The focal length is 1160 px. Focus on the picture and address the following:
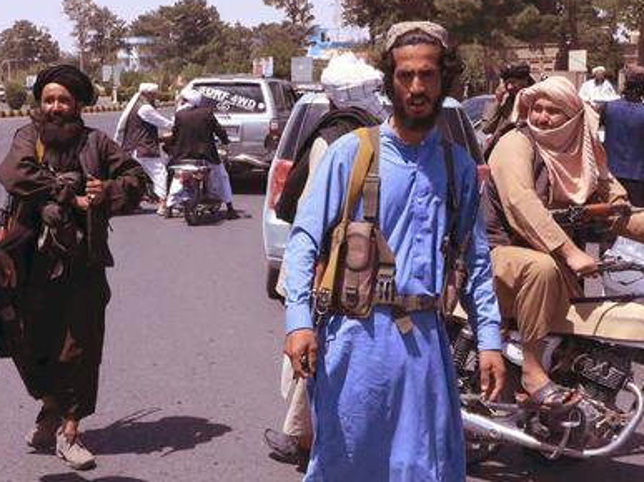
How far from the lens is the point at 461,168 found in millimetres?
3436

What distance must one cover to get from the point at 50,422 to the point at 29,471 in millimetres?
346

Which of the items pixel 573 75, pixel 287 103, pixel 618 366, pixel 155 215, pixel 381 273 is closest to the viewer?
pixel 381 273

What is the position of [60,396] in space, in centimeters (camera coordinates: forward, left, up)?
(514, 116, -69)

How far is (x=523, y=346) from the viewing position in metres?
4.68

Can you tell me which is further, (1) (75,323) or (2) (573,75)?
(2) (573,75)

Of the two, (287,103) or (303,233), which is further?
(287,103)

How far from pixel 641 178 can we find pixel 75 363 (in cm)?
573

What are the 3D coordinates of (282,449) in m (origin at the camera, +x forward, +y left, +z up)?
(5.25, 0.18, -0.95)

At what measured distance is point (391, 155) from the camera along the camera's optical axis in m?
3.32

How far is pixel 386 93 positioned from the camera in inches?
134

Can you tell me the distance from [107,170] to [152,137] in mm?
10385

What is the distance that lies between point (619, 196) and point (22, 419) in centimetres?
315

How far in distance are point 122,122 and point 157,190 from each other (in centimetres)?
100

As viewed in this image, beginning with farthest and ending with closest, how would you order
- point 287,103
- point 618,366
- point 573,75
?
point 573,75 → point 287,103 → point 618,366

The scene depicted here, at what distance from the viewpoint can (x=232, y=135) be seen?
17.6 metres

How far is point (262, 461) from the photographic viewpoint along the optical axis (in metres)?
5.26

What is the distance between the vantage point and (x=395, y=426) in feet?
10.8

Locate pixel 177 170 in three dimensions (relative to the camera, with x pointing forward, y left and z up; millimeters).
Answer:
(14431, 1803, 881)

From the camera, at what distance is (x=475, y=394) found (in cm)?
480

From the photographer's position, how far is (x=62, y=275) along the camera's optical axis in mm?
5066

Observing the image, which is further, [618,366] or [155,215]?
[155,215]

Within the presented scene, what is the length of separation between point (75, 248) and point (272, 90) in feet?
44.2
